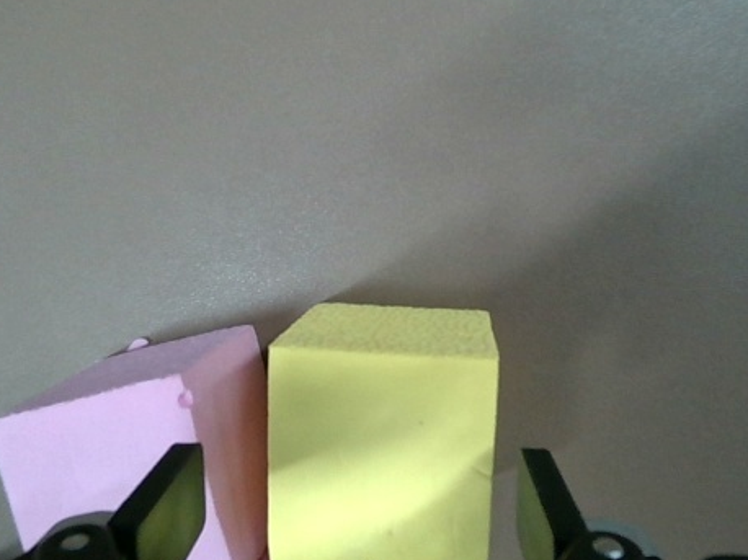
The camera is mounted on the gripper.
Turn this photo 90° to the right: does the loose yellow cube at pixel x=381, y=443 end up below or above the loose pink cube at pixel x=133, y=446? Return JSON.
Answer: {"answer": "below"}
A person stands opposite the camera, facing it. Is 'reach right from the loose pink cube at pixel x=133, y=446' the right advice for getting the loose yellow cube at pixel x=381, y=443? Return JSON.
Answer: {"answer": "no"}
